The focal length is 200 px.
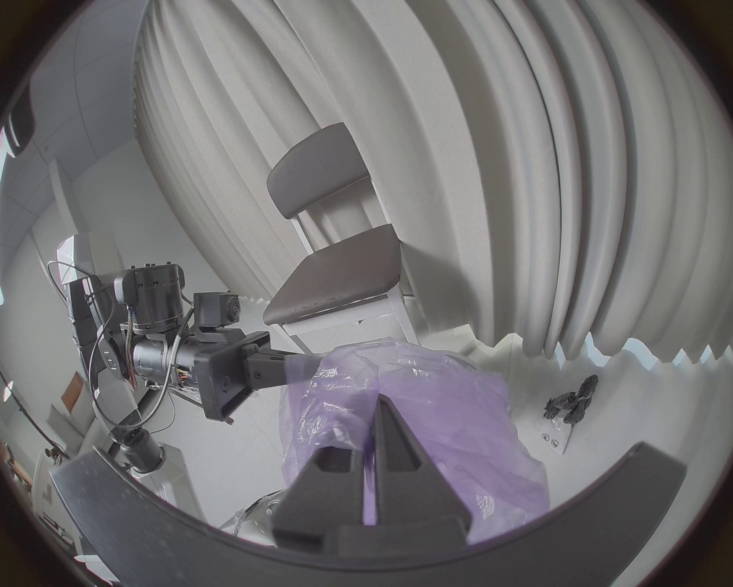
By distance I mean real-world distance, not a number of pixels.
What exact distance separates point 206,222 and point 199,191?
377mm

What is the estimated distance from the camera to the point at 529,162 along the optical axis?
23.8cm

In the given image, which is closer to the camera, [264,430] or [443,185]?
[443,185]

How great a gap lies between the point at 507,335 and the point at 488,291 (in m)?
0.280

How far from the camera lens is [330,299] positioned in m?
0.402

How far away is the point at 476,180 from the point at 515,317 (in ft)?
1.447

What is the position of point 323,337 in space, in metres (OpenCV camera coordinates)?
(-0.226, 0.229, 1.031)

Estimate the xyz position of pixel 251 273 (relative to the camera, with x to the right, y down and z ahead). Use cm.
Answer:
(-90.3, -17.2, 141.1)

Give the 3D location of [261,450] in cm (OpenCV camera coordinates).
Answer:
(-43.8, 65.0, 63.0)

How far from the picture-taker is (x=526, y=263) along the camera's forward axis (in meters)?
0.406

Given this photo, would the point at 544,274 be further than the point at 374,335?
No

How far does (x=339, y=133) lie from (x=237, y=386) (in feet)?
2.172

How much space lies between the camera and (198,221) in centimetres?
132.7

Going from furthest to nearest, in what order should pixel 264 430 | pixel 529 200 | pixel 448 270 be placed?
pixel 264 430, pixel 448 270, pixel 529 200

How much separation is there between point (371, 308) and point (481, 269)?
11.36 inches

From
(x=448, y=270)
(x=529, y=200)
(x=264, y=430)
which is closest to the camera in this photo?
(x=529, y=200)

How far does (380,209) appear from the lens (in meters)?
0.699

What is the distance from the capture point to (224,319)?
141mm

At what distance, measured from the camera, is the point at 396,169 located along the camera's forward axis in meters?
0.407

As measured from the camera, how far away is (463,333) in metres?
0.701

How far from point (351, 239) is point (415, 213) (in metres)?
0.255

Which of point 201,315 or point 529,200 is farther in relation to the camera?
point 529,200

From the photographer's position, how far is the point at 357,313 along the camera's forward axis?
439 mm
